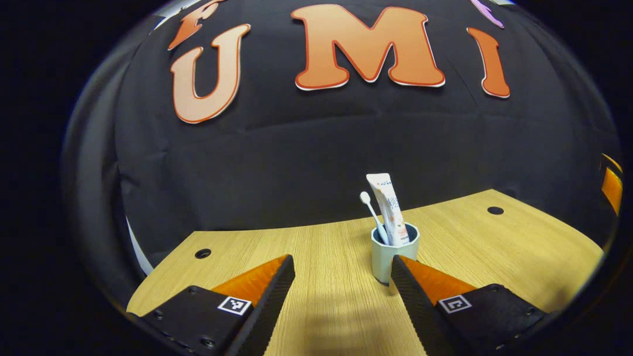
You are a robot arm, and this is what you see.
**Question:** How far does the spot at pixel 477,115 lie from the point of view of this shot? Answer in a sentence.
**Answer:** From the look of it, the spot at pixel 477,115 is 37.0 cm from the camera.

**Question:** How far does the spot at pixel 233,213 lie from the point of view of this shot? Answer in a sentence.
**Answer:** From the look of it, the spot at pixel 233,213 is 51.9 cm from the camera.

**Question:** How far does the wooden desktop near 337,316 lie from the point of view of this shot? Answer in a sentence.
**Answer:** From the look of it, the wooden desktop near 337,316 is 22.5 cm from the camera.

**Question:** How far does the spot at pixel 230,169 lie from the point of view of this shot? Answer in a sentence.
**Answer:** From the look of it, the spot at pixel 230,169 is 47.1 cm from the camera.

